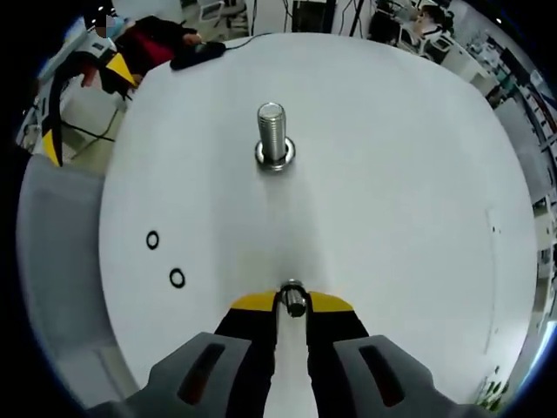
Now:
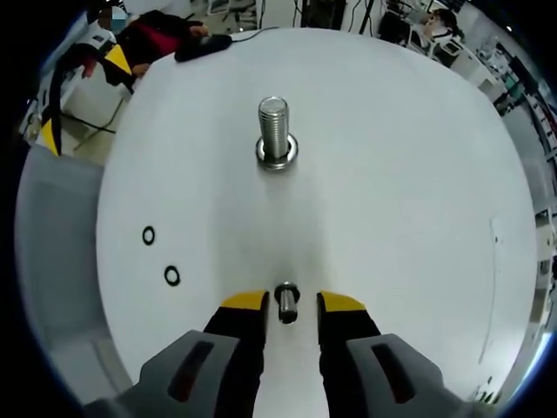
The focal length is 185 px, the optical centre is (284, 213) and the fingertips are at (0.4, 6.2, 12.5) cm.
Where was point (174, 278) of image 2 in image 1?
[179, 281]
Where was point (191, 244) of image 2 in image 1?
[195, 246]
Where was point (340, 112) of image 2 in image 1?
[333, 113]
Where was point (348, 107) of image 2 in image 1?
[340, 108]
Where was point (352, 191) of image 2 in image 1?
[347, 189]
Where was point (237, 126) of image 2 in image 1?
[234, 132]
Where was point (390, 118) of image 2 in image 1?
[381, 117]
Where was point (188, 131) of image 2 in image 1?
[188, 138]
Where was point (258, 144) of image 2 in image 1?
[257, 147]
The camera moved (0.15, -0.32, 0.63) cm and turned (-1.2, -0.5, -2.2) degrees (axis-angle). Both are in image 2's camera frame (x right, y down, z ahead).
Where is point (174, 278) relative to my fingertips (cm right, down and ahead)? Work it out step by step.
Match in image 1: (179, 281)
Lens distortion: too large to triangulate
Estimated depth ≈ 13.8 cm
Right of the camera ≈ -10.0 cm
Down from the camera ≈ 5.9 cm
Offset = (right, down, depth) - fingertips = (-10.0, 5.9, 13.8) - (0.4, 6.2, 12.5) = (-10.4, -0.3, 1.3) cm
Would the fingertips close on that exact spot? no
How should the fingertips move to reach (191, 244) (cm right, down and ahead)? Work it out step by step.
Match in image 1: (195, 246)
Lens distortion: small
With the camera's turn undone = (195, 246) rotated by (1.2, 0.5, 2.2) degrees = (196, 239)
Parallax in x = 196 - 191 = 5 px, too small to triangulate
Estimated depth ≈ 14.5 cm
Right of the camera ≈ -8.1 cm
Down from the camera ≈ 2.7 cm
Offset = (right, down, depth) - fingertips = (-8.1, 2.7, 14.5) - (0.4, 6.2, 12.5) = (-8.5, -3.5, 2.0) cm
Would the fingertips close on that exact spot? no
